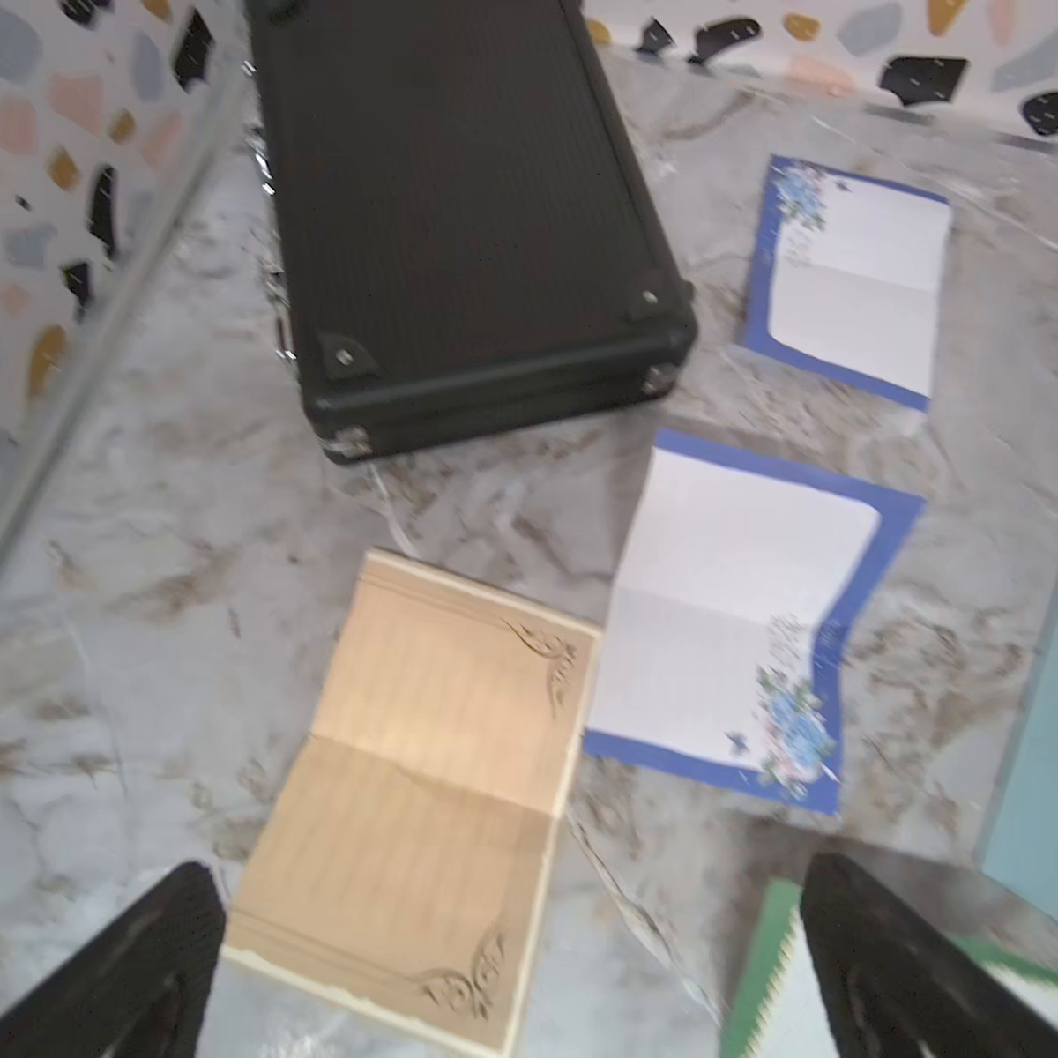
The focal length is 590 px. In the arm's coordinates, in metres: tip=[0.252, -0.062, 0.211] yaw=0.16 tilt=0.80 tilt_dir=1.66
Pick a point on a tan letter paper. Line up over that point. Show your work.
Tan letter paper: at (438, 799)
Going straight down, the gripper lands at: (481, 808)
Gap right in the image ≈ -0.021 m
Gap up in the image ≈ 0.004 m
Image right, in the arm's axes = (cos(yaw), sin(yaw)) = (cos(0.16), sin(0.16)) = (0.987, 0.159)
Image up, in the arm's axes = (-sin(yaw), cos(yaw)) = (-0.159, 0.987)
Move = gap right × image right + gap up × image up = -0.021 × (0.987, 0.159) + 0.004 × (-0.159, 0.987) = (-0.021, 0.001) m
New position = tip + move = (0.252, -0.062) + (-0.021, 0.001) = (0.231, -0.061) m
Distance to move = √((-0.021)² + 0.001²) = 0.021 m
Lined up before the move (within 0.02 m)? 0.021 ≥ 0.02, so no
